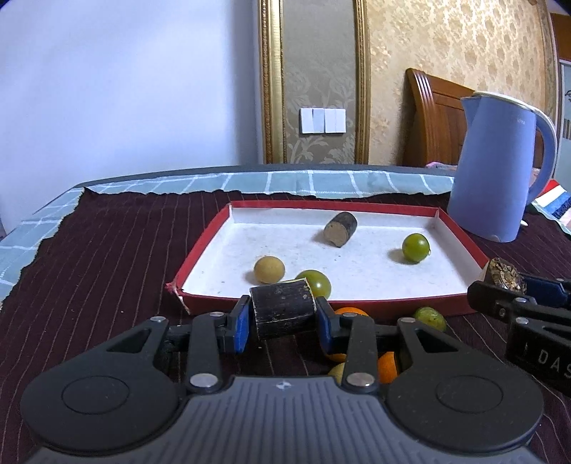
closer to camera (point (485, 72) vs point (428, 28)): point (428, 28)
camera range to point (477, 323) (inches): 8.0
point (415, 50) depth (from camera) (inches): 33.8
point (167, 193) depth value (inches): 20.8
nearer to lens (point (167, 199) / point (460, 181)): point (460, 181)
